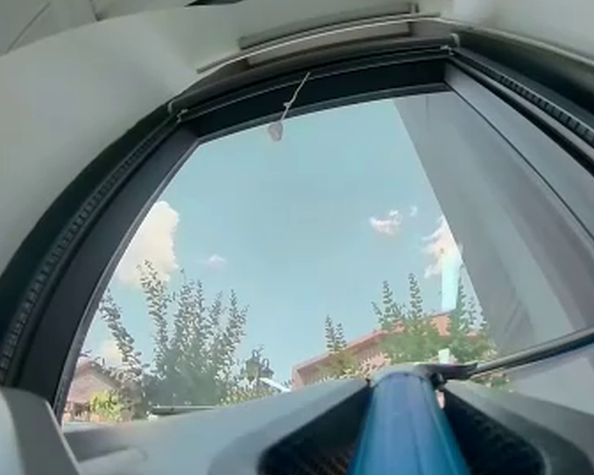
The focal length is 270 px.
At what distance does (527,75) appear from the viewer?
24.3 cm

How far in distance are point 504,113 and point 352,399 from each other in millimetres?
399

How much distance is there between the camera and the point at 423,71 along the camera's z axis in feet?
1.652

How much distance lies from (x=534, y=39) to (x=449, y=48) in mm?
236

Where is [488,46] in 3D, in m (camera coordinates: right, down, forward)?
(0.308, -0.363, 0.339)

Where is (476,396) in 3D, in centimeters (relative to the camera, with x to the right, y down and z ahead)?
(5.2, 5.2, 6.3)

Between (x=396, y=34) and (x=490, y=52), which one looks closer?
(x=490, y=52)

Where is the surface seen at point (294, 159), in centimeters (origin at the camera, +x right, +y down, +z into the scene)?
(-1.0, -15.7, 55.5)

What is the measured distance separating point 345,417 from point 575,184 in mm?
285

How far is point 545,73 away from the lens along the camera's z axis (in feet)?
0.684

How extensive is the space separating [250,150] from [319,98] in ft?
0.651

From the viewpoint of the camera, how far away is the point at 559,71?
185mm

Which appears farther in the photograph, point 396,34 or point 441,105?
point 396,34

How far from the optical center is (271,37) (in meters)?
1.079

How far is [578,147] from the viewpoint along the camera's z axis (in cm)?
14.8

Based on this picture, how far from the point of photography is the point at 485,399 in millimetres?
59

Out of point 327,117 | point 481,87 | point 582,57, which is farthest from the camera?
point 327,117

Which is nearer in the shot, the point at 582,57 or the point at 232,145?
the point at 582,57

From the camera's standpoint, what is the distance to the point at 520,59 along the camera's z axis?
25.6 cm

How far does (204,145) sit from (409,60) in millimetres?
546

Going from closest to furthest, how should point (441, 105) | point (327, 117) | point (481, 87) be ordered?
1. point (481, 87)
2. point (441, 105)
3. point (327, 117)

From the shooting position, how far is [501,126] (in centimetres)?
29.3
